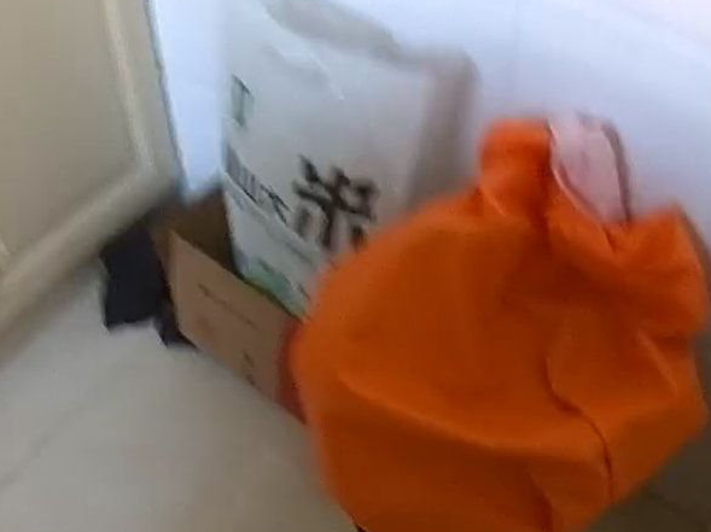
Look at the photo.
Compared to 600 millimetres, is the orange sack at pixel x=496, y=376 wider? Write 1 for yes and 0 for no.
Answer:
0
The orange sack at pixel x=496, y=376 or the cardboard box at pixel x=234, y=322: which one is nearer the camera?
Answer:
The orange sack, it seems.
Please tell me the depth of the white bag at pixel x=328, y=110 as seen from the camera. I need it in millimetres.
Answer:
Estimated at 623 millimetres.
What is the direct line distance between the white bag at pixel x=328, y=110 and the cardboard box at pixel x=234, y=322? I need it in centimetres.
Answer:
That's roughly 34.0 centimetres.
